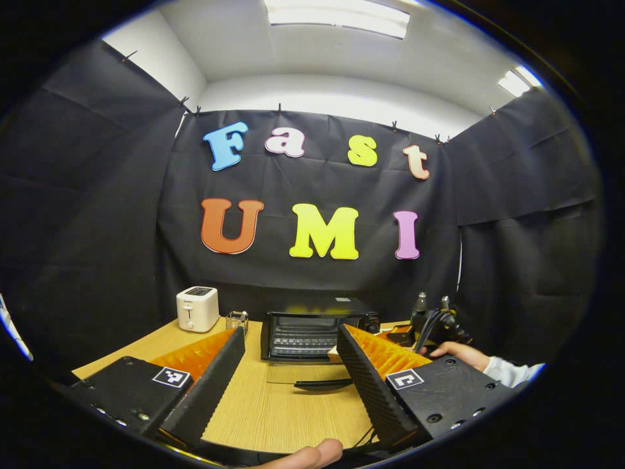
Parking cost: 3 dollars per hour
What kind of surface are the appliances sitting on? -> They are on a light wooden tabletop.
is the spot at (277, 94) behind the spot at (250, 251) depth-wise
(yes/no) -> Yes.
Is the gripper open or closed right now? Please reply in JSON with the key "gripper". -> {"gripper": "open"}
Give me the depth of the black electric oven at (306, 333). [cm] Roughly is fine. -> 63 centimetres.
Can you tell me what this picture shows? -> A fisheye view past two gripper jaws shows a wooden table with a white toaster and a black oven, in front of black curtains with colourful letters spelling "Fast UMI".
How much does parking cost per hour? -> Parking costs 3 dollars per hour.
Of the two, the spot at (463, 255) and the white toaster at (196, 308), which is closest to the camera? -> The white toaster at (196, 308).
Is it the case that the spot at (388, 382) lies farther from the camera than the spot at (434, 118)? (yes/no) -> No.
